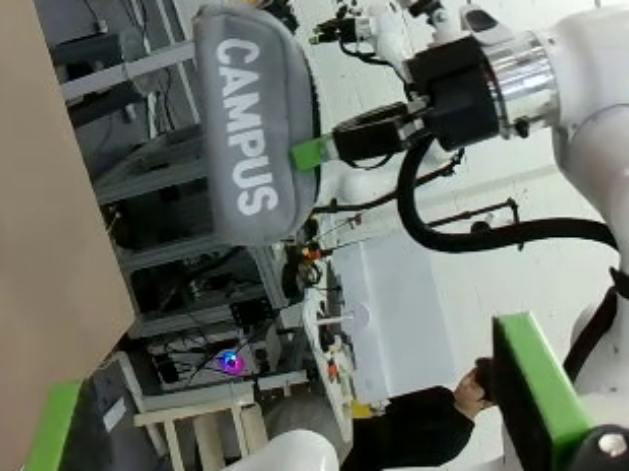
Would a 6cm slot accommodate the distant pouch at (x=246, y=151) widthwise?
nope
